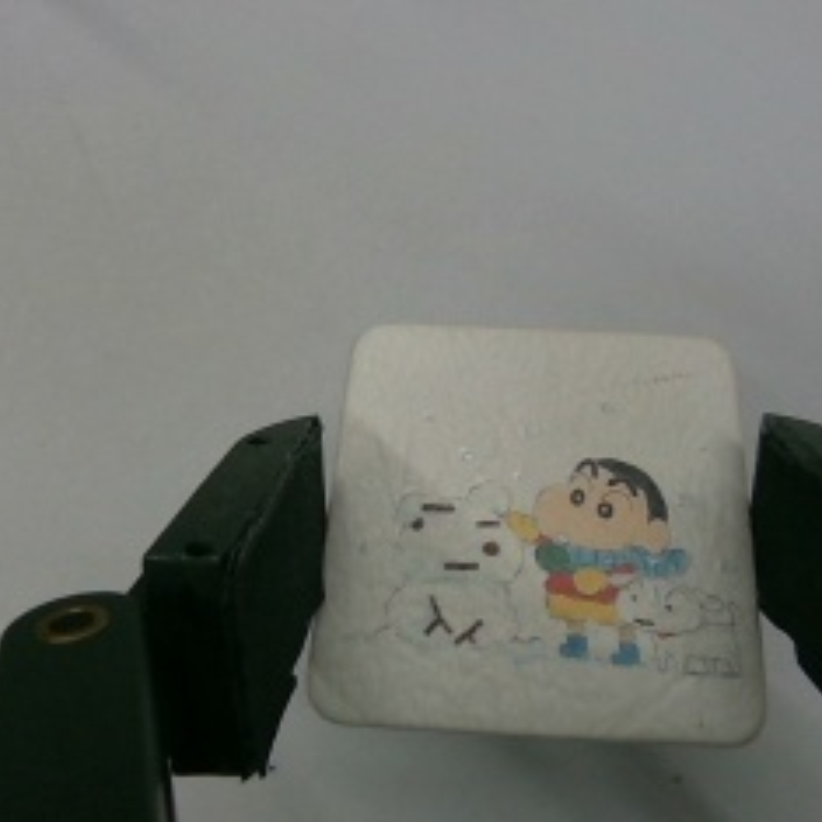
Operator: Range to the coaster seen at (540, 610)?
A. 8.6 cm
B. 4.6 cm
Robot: A
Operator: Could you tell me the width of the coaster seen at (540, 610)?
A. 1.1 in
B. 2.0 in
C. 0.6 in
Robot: B
